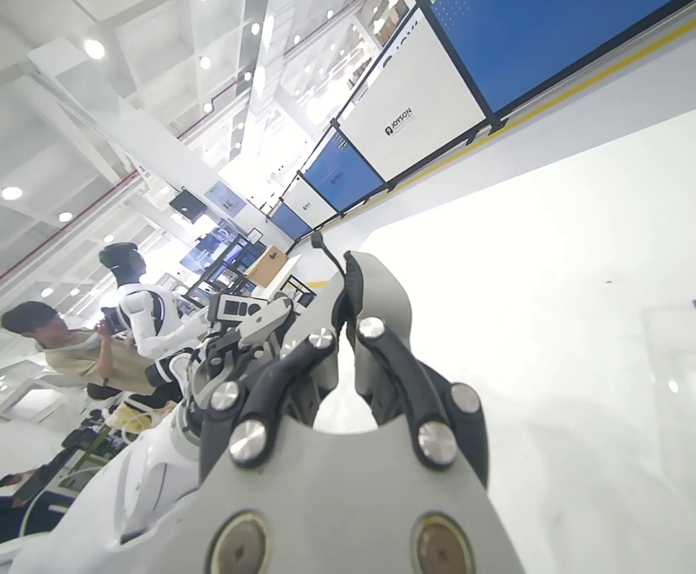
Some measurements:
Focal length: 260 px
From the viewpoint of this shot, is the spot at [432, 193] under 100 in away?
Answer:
yes
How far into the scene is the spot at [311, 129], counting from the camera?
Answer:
around 6244 mm
